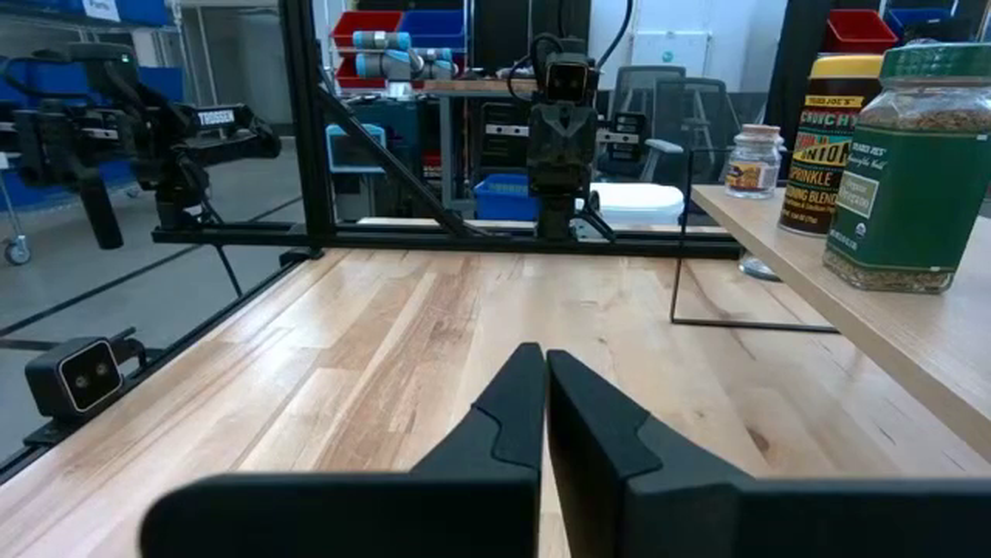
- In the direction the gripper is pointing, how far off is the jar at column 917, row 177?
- ~0.124 m
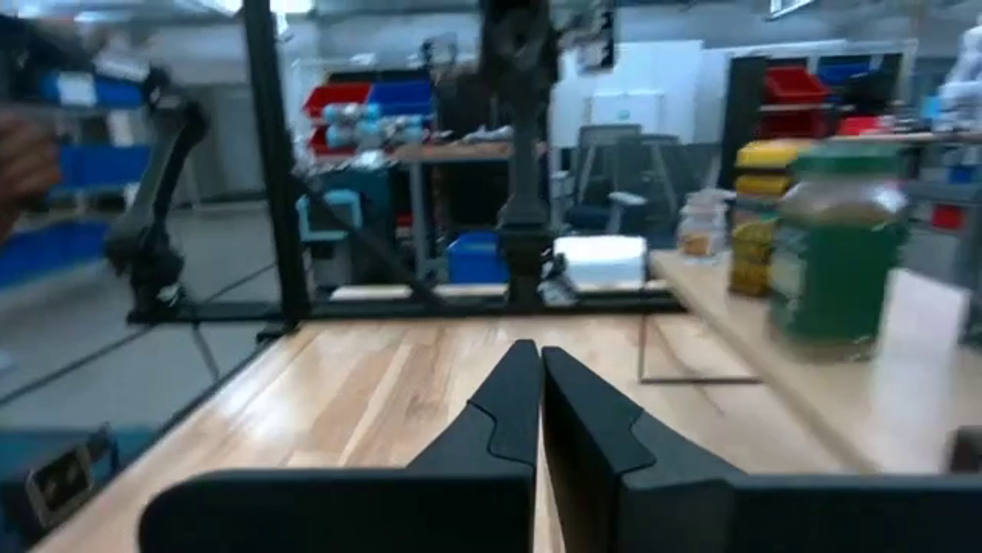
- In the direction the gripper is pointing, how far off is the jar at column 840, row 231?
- ~0.135 m
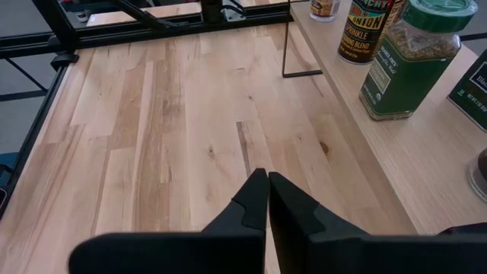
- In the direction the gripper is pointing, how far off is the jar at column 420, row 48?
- ~0.103 m
